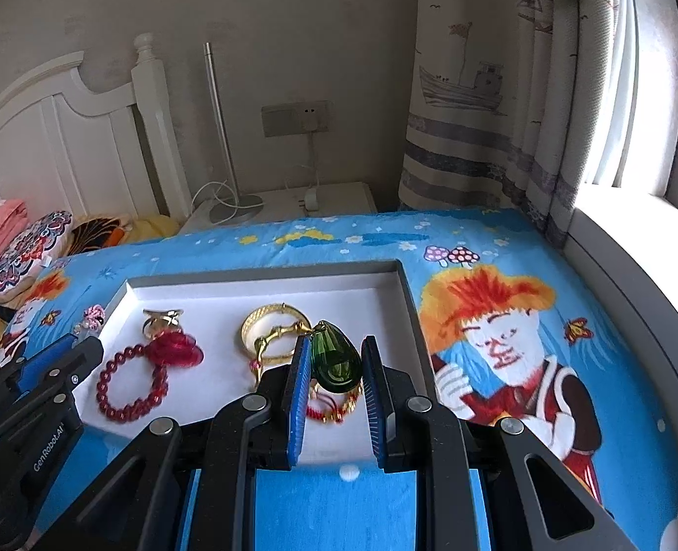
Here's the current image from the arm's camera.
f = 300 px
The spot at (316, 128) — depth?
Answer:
The depth is 29.7 inches.
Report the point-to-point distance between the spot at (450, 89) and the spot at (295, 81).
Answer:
Approximately 17.0 inches.
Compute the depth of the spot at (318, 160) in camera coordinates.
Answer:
I'd say 31.9 inches.
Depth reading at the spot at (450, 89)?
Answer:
It's 16.9 inches away.
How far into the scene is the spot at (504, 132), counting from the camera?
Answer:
Maybe 17.4 inches.
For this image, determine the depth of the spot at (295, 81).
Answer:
Close to 26.5 inches.
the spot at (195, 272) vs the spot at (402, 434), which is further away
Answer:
Probably the spot at (195, 272).
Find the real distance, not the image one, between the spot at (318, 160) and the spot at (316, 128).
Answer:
Just about 3.7 inches.
